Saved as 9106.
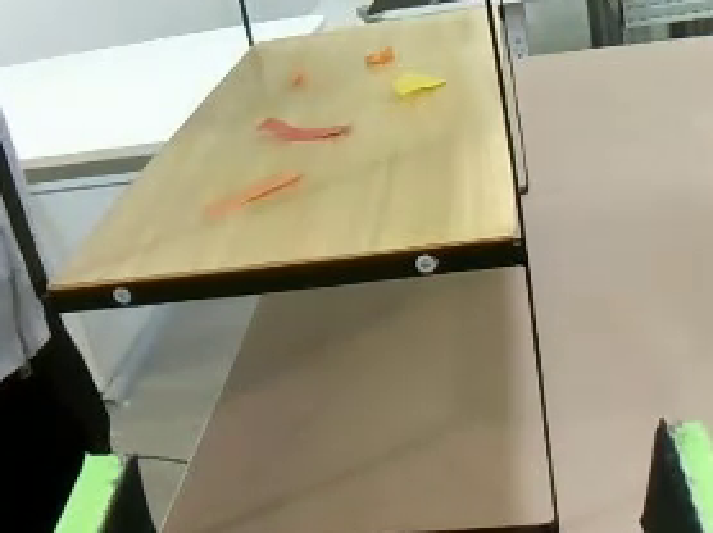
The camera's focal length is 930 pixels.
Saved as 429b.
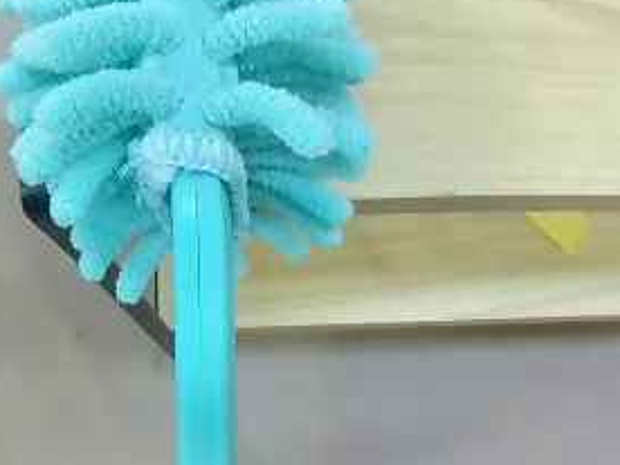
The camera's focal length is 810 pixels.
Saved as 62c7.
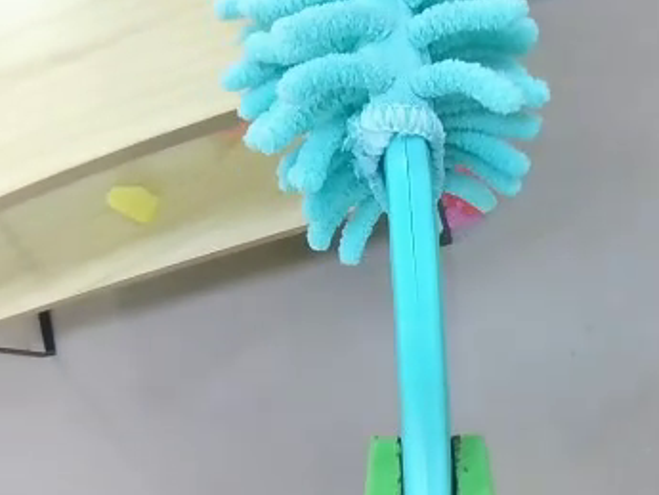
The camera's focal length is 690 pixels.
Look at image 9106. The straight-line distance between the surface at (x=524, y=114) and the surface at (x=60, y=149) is 23.7in.
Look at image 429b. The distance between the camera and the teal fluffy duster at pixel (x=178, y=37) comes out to 5.1in.
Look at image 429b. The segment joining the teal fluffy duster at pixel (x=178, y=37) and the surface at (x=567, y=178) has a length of 5.1in.
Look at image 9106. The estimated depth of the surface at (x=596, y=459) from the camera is 18.2in.
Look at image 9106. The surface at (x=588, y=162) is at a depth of 31.2in.
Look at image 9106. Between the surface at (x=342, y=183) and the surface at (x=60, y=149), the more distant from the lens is the surface at (x=60, y=149).
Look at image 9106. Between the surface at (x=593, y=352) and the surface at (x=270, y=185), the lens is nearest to the surface at (x=270, y=185).
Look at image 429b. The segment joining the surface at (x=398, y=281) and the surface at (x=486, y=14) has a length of 7.3in.
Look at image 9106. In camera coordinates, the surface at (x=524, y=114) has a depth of 36.2in.
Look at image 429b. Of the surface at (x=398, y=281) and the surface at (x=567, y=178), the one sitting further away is the surface at (x=398, y=281).
